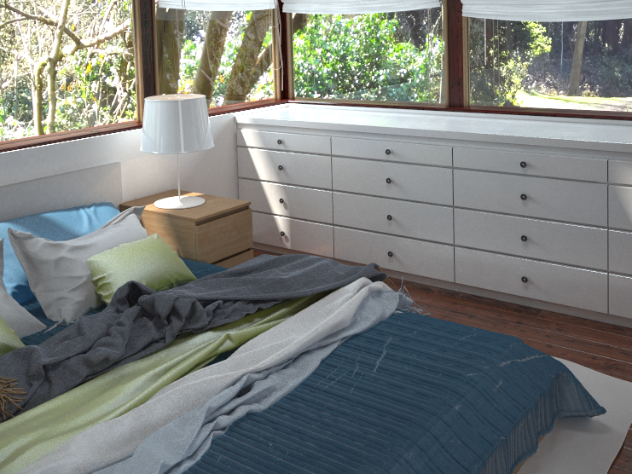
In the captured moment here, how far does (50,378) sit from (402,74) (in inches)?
124

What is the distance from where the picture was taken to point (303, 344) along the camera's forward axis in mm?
2697

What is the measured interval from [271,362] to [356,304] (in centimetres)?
52

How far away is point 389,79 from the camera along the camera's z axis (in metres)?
4.91

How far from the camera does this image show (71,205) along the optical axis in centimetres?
386

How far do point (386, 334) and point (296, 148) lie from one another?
1.90m

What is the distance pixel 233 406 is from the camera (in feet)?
7.76

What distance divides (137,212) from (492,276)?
1867 millimetres

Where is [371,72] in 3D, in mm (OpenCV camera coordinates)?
(382, -1105, 4973)

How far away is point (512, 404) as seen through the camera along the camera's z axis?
2623 mm

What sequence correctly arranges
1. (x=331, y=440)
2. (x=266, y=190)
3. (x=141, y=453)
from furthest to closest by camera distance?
1. (x=266, y=190)
2. (x=331, y=440)
3. (x=141, y=453)

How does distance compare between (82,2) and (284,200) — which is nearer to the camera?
(82,2)

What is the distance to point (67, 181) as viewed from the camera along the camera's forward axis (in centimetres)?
381

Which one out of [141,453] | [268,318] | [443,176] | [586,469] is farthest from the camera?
[443,176]

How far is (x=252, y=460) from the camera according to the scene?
2.19 meters

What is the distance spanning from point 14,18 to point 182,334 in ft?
6.26

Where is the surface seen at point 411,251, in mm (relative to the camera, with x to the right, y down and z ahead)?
(532, 69, 4311)

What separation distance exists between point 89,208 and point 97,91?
28.1 inches

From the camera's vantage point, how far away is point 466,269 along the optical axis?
4139 mm

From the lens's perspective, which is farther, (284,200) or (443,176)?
(284,200)

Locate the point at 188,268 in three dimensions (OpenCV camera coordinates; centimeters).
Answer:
(-62, 15, 374)

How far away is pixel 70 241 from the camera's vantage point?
3352 millimetres
